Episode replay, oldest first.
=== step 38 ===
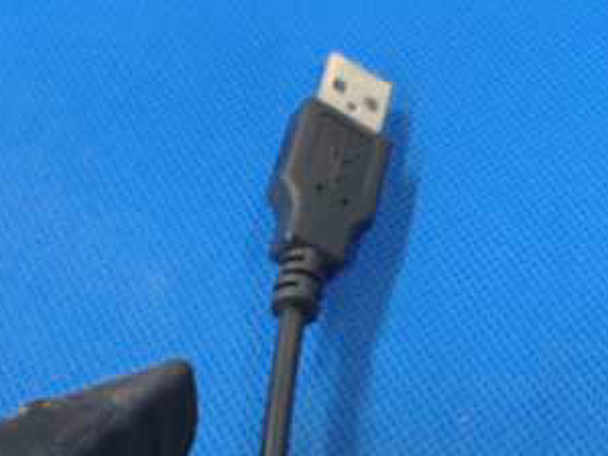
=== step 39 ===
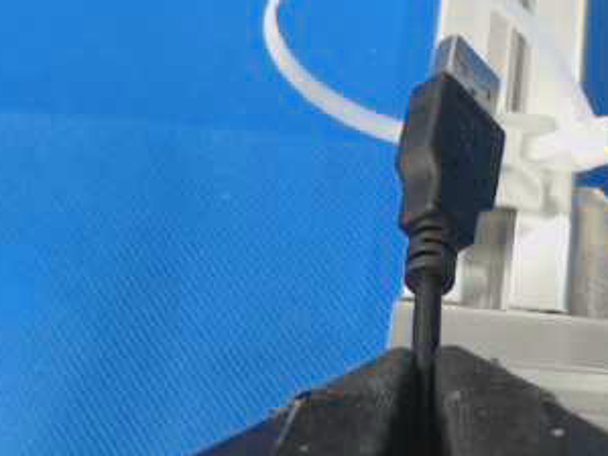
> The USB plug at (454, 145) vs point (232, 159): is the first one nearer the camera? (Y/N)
Y
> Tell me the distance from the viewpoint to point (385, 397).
About 12.8 centimetres
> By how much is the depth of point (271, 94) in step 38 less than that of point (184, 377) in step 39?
4.1 centimetres
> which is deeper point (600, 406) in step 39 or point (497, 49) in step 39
Point (497, 49) in step 39
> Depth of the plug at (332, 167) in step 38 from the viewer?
About 18.7 centimetres
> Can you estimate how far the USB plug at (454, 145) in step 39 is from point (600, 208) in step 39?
About 7.4 centimetres
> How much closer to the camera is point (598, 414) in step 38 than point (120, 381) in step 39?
8.0 centimetres
